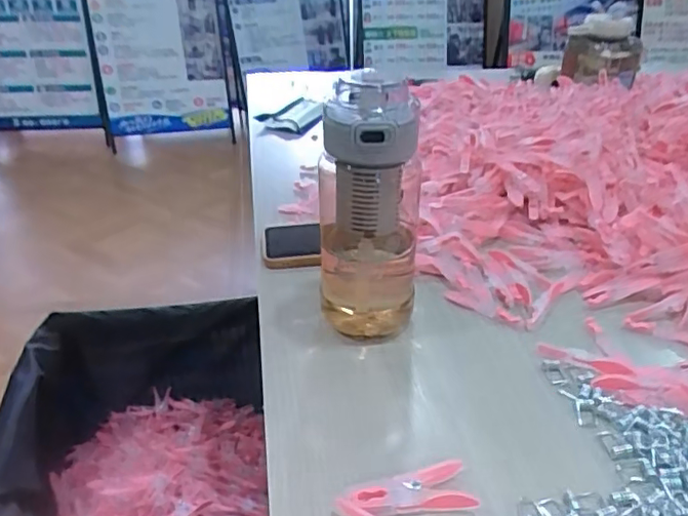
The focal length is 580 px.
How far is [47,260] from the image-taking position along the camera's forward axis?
212.4 cm

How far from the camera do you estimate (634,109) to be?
2.653 feet

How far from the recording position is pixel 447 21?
2.46 meters

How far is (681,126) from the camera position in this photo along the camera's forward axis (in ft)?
2.31

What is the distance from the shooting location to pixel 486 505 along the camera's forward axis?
356 millimetres

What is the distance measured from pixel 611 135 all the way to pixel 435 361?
16.18 inches

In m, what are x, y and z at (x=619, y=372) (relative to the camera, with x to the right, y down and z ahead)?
(0.213, 0.089, 0.437)

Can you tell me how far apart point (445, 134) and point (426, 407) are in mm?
509

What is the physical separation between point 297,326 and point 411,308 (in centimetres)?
10.6

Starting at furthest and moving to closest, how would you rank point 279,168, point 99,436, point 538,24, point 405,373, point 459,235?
point 538,24 > point 99,436 > point 279,168 > point 459,235 > point 405,373

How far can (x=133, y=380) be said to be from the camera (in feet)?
3.94

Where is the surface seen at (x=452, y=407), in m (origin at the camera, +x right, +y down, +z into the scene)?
(0.084, 0.115, 0.437)

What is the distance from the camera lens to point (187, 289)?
190.3 cm

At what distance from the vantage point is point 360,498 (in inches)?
14.09

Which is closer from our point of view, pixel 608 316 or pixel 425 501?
pixel 425 501

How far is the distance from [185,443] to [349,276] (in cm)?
65.7

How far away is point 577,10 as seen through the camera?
203.7 centimetres

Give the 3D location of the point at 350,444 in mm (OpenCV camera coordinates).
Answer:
(5, 136, 416)

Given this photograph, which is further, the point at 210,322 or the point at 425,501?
the point at 210,322

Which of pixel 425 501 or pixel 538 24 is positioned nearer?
pixel 425 501

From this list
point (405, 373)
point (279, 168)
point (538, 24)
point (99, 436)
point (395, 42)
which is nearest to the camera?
point (405, 373)

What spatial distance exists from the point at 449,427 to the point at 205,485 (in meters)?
0.65

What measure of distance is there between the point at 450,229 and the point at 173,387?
2.669ft
